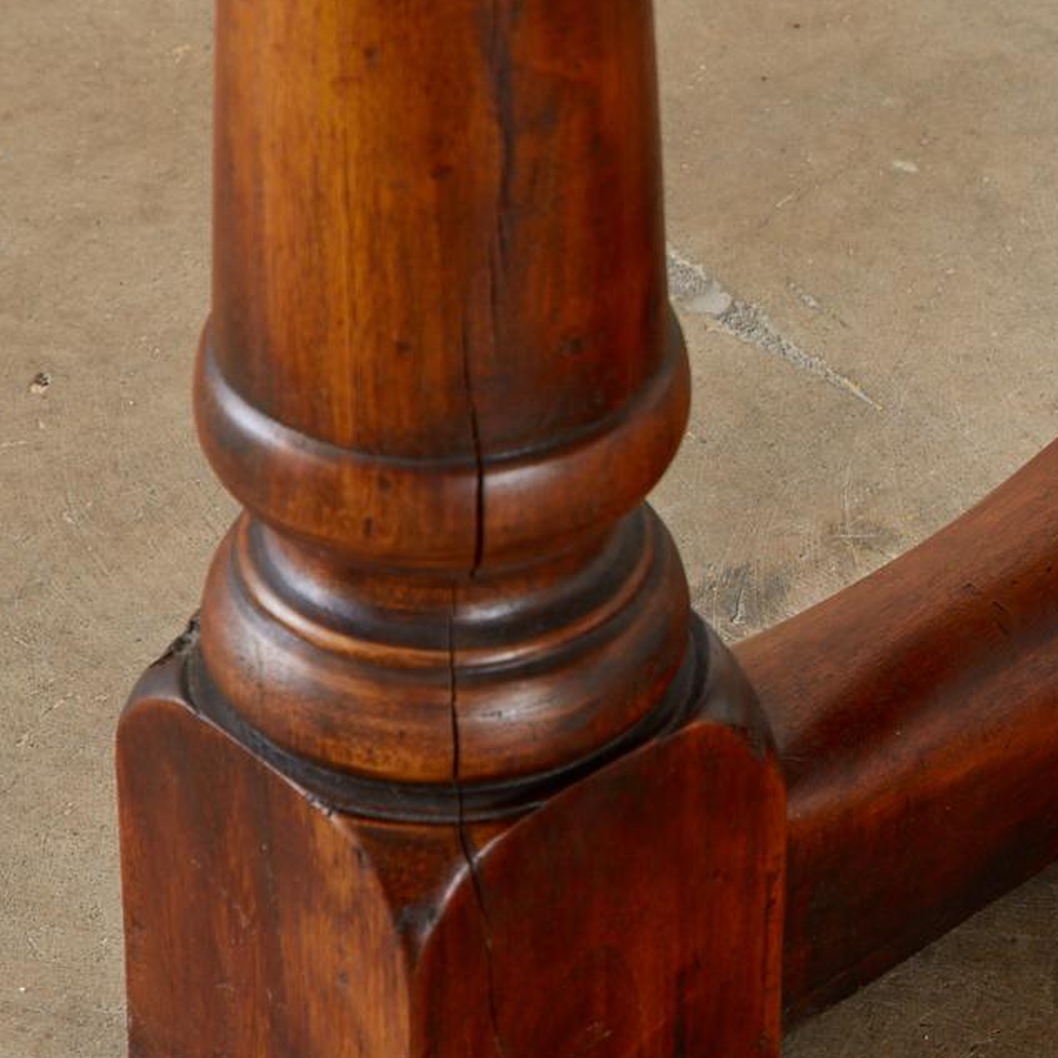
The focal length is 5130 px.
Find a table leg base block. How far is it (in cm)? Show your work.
Position in the image: (449, 1010)
Edge pixels: (129, 1005), (780, 1015)
Span in pixels = sqrt((780 - 129)^2 + (1015 - 1005)^2) = 651 px
Actual span ≈ 14.0 cm
Distance from the camera = focal length * actual span / span in pixels = 5130 * 14.0 / 651 = 110.3 cm
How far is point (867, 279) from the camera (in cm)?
147.9
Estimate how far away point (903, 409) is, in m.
1.43
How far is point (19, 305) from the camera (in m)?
1.44
